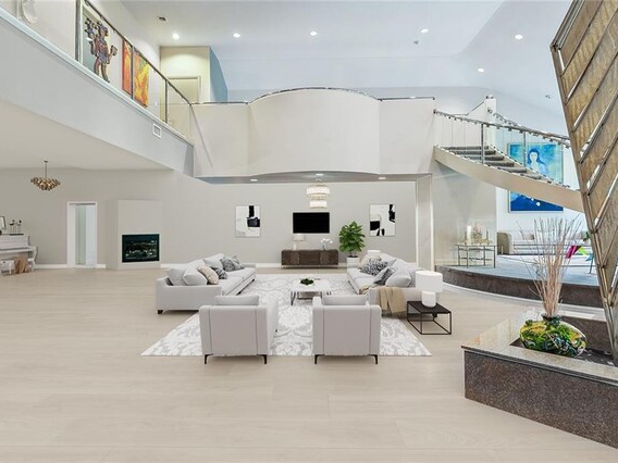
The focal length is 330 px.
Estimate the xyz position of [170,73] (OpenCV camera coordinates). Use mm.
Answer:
(-4797, -5475, 11384)

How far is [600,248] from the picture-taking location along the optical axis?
3190 millimetres

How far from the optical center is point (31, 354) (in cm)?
403

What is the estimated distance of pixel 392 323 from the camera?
5230 millimetres

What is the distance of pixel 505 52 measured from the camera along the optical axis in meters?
10.7

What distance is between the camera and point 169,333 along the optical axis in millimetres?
4788

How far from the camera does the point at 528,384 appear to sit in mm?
2656

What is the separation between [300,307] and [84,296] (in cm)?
492

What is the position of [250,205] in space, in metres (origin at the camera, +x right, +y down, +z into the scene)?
(-2.14, -0.94, 12.12)

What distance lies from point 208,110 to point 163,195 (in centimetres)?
427

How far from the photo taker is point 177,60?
11211 millimetres

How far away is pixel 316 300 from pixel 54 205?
12067mm

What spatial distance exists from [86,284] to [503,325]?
947 cm

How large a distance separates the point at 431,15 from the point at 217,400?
10903mm

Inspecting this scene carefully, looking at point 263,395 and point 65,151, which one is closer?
point 263,395

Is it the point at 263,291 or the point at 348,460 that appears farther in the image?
the point at 263,291

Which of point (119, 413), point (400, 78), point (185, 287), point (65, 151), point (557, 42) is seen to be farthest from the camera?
point (400, 78)

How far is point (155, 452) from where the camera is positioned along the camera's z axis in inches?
90.3

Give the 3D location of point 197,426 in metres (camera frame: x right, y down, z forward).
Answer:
(-0.88, 1.54, 2.59)

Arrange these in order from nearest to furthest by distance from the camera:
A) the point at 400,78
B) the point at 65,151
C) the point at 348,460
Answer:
1. the point at 348,460
2. the point at 65,151
3. the point at 400,78

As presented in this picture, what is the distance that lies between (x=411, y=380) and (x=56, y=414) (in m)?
3.20

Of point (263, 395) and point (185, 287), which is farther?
point (185, 287)

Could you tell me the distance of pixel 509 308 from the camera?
6011 mm
